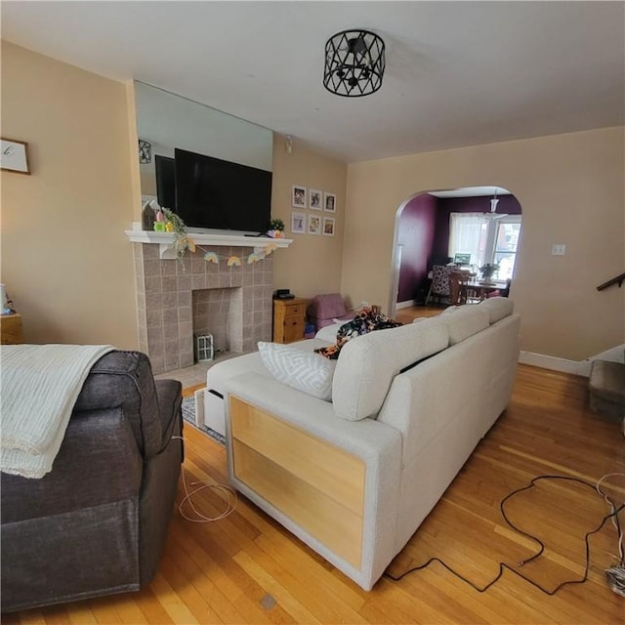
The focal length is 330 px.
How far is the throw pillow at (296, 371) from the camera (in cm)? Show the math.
Opposite edges: (258, 351), (332, 381)
True size ≈ 33.3 cm
Size in the image = √((332 - 258)² + (381 - 351)²) = 80 px
Depth = focal length × true size / size in the image = 330 × 33.3 / 80 = 137.4 cm
